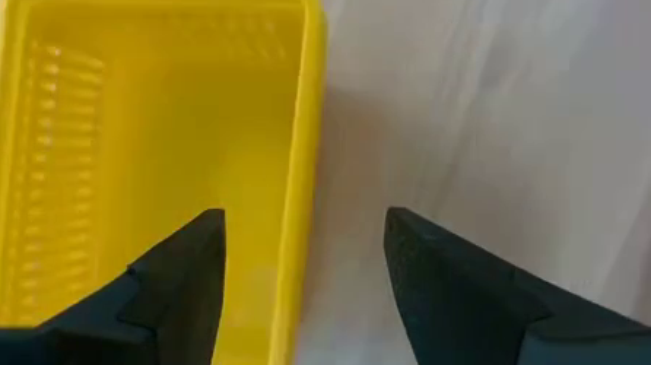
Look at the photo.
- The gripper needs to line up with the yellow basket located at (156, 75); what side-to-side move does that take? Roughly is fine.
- 6 cm to the left
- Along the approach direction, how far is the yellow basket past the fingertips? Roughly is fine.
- ~12 cm
